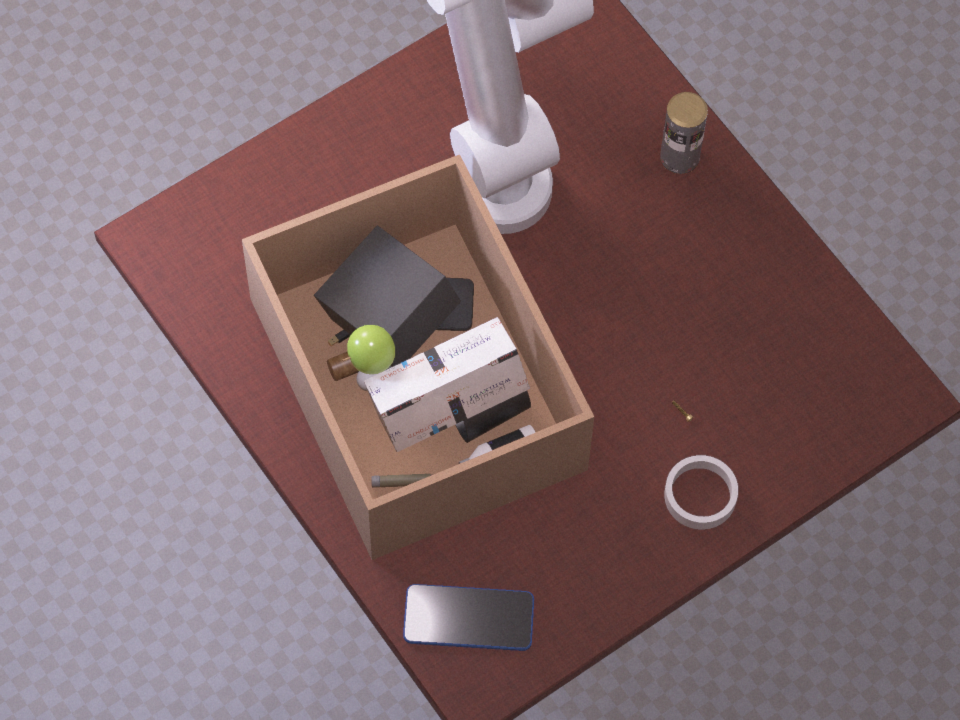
Roughly how far is the box at (388, 293) from the can at (683, 132) in the actual scene?
A: 0.45 metres
B: 0.31 metres
C: 0.66 metres
D: 0.96 metres
Answer: A: 0.45 metres
Roughly how far is the phone at (468, 617) from the spot at pixel (318, 417) in the actual scene?
A: 0.17 metres
B: 0.56 metres
C: 0.10 metres
D: 0.31 metres
Answer: D: 0.31 metres
Roughly how far is the spot at pixel (482, 287) from the spot at pixel (614, 613) in the actual scene?
A: 0.72 metres
B: 1.07 metres
C: 0.48 metres
Answer: C: 0.48 metres
Roughly how far is the spot at pixel (73, 109) from the spot at pixel (492, 302) in the actual scene?
A: 1.23 metres
B: 2.13 metres
Answer: A: 1.23 metres
Roughly how far is the spot at pixel (380, 529) from the spot at pixel (480, 385) in the actual scene?
A: 0.22 metres
B: 0.11 metres
C: 0.93 metres
D: 0.45 metres
Answer: A: 0.22 metres
